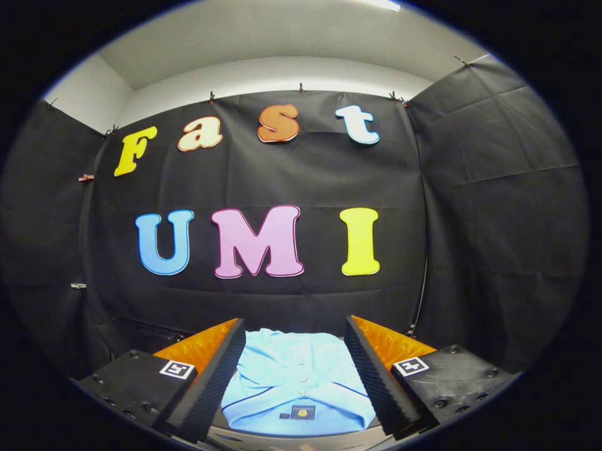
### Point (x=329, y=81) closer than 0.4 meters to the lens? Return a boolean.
False

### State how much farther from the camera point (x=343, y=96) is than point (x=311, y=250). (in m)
0.156 meters.

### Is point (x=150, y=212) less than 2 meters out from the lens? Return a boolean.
True

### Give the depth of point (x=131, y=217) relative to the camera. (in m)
0.750 meters.

